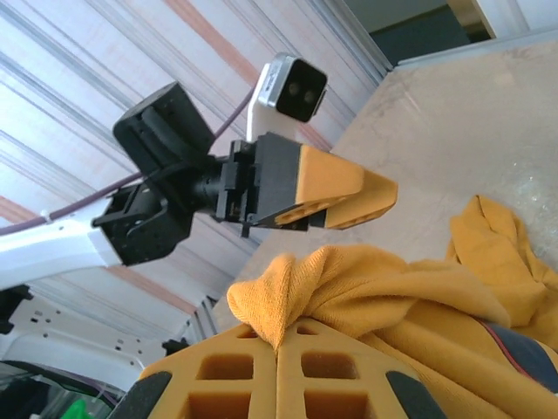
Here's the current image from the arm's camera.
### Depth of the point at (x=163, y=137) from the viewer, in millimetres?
Roughly 269 millimetres

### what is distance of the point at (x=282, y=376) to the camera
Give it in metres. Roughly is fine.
Roughly 0.06 metres

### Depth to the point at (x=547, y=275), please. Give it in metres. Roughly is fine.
Roughly 0.32 metres

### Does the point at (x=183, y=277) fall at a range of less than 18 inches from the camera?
No

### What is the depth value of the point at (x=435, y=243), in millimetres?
Roughly 447 millimetres

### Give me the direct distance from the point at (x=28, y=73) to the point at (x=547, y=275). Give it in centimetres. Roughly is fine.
Roughly 83 centimetres

